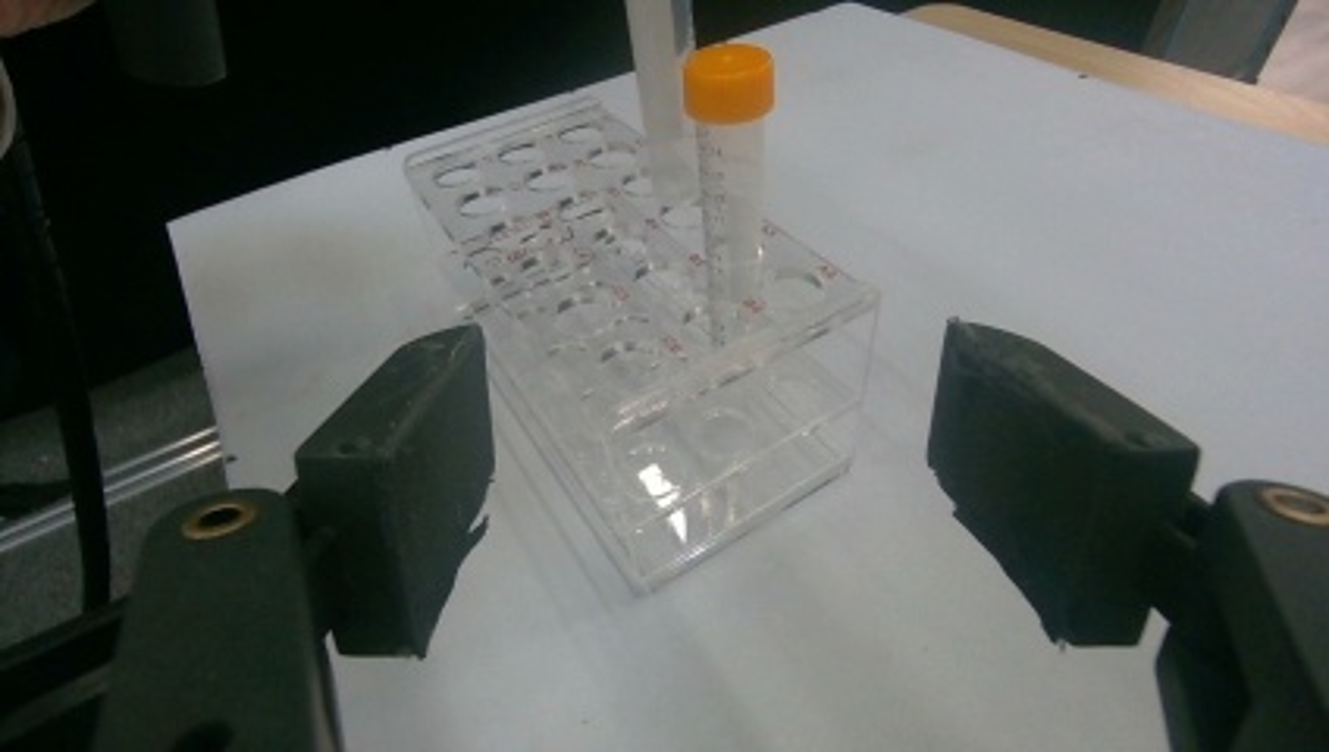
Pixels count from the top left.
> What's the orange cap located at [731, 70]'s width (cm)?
2.0 centimetres
